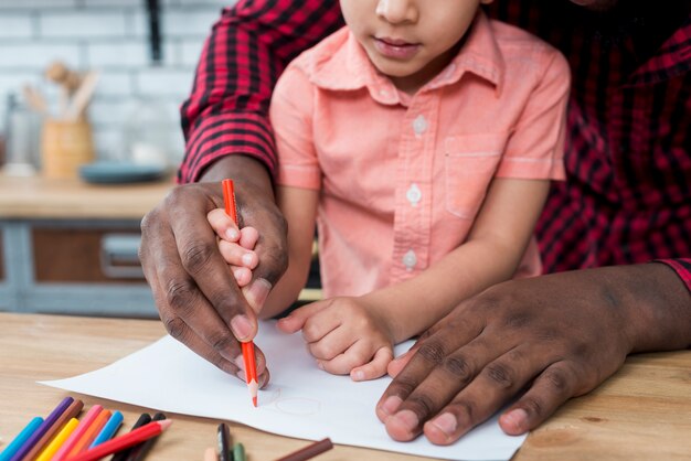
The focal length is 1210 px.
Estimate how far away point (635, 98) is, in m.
1.299
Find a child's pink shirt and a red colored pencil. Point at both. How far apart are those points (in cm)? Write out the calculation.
Child's pink shirt: pixel (414, 148), depth ≈ 117.3 cm
Red colored pencil: pixel (244, 345), depth ≈ 90.4 cm
Gap in the image plane ≈ 21.9 cm
Depth gap = 117.3 - 90.4 = 26.9 cm
Straight-line distance = √(gap in the image plane² + depth gap²) = √(21.9² + 26.9²) = 34.7 cm
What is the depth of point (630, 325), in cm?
97.1
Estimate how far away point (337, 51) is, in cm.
119.7
